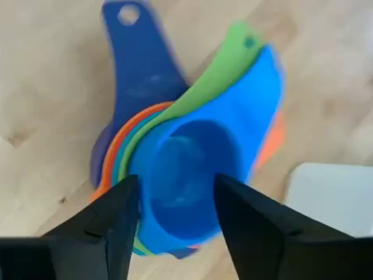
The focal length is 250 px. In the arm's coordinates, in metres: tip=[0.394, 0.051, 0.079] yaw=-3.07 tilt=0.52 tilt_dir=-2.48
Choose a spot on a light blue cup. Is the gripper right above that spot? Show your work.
Light blue cup: at (190, 171)
Going straight down, the gripper lands at: (155, 177)
Offset right in the image ≈ 0.019 m
Offset up in the image ≈ 0.002 m
Image right, in the arm's axes = (cos(yaw), sin(yaw)) = (cos(-3.07), sin(-3.07)) = (-0.997, -0.072)
Image up, in the arm's axes = (-sin(yaw), cos(yaw)) = (0.072, -0.997)
Move = offset right * image right + offset up * image up = 0.019 * (-0.997, -0.072) + 0.002 * (0.072, -0.997) = (-0.019, -0.003) m
Target = tip + move = (0.394, 0.051) + (-0.019, -0.003) = (0.375, 0.048) m
Distance to move = sqrt((-0.019)^2 + (-0.003)^2) = 0.019 m
Lined up (within 0.02 m)? 0.019 < 0.02, so yes
